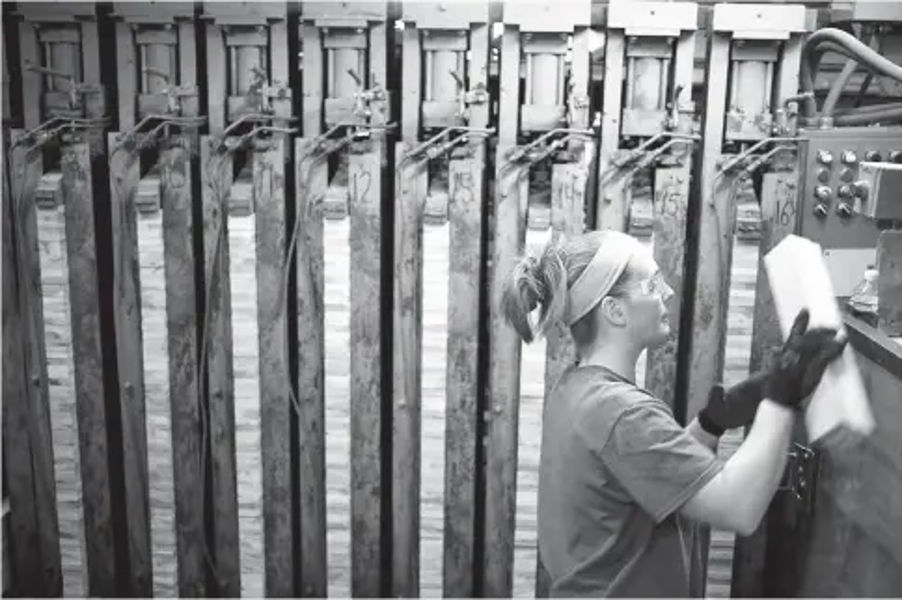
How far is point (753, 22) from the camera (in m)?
3.281
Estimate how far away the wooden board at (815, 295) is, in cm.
209.6
